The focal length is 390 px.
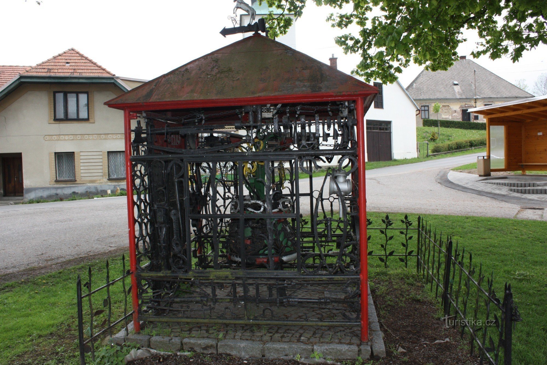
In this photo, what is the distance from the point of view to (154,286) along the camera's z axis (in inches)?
181

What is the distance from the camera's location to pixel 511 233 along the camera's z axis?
8180 mm

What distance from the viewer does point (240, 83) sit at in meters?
3.95

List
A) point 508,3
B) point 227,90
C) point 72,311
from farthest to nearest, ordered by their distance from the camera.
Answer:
point 508,3 > point 72,311 > point 227,90

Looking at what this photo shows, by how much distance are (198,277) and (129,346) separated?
976 millimetres

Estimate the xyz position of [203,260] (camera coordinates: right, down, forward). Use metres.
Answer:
(-1.00, 1.11, 5.66)

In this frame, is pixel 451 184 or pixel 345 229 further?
pixel 451 184

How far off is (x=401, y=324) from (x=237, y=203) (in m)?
2.35

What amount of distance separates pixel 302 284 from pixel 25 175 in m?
21.3

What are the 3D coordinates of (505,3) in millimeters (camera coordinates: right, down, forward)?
(3723, -2878, 6336)

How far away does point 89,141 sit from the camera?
70.5ft

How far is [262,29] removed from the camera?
4.66 meters

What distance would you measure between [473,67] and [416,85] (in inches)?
352

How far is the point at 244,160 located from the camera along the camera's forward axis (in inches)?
155

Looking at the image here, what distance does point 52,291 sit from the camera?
18.6ft

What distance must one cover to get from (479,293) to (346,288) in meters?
1.48

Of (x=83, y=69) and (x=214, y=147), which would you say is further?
(x=83, y=69)

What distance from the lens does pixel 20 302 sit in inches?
207

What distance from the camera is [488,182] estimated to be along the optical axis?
15.8 metres

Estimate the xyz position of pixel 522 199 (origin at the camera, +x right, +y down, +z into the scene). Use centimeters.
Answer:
(812, 56, 1284)

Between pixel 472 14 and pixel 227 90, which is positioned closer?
pixel 227 90

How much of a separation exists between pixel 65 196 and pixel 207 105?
66.1 ft

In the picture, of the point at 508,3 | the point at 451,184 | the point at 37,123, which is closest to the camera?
the point at 508,3
